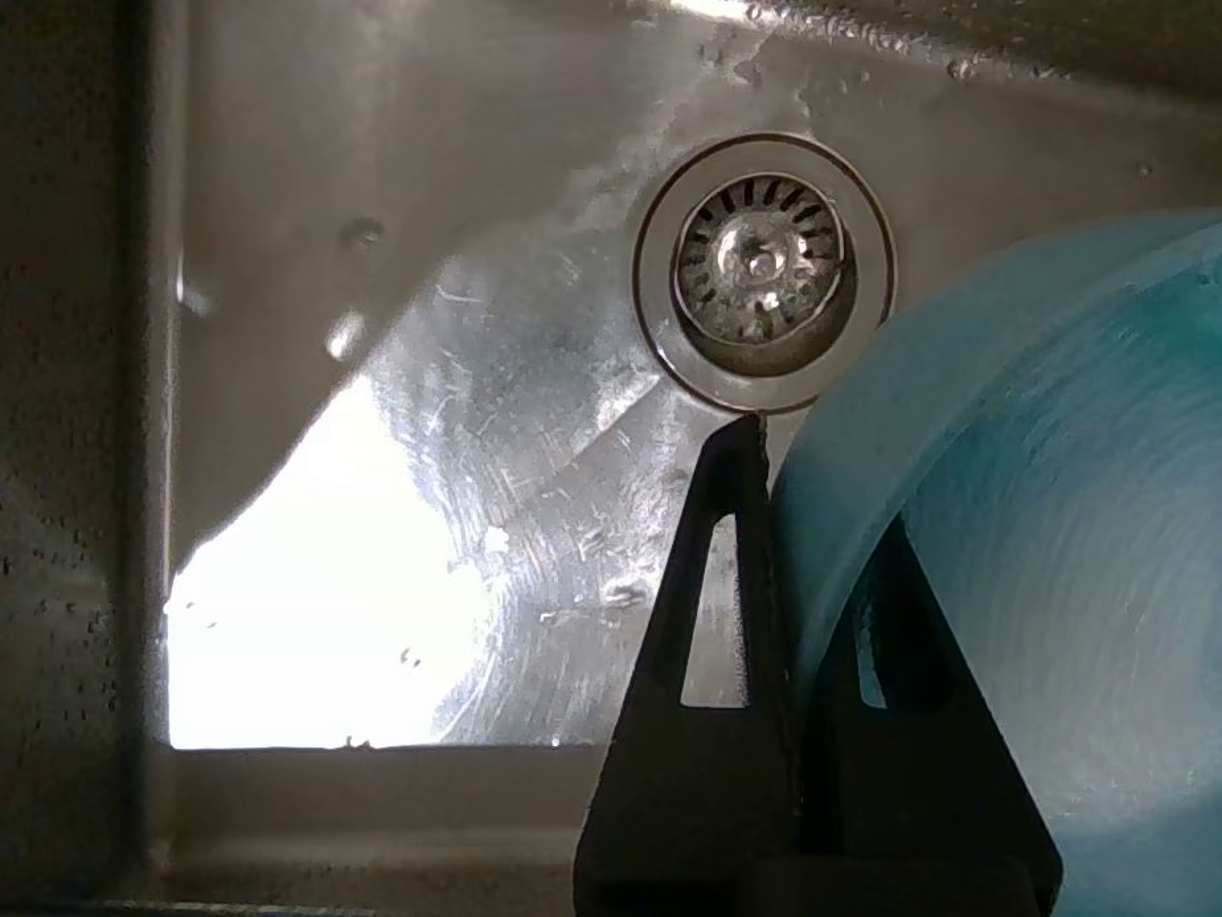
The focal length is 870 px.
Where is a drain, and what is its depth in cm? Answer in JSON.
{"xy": [762, 249], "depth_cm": 37.2}
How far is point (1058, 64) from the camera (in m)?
0.38
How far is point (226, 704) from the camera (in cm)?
34.5
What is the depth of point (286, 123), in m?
0.31
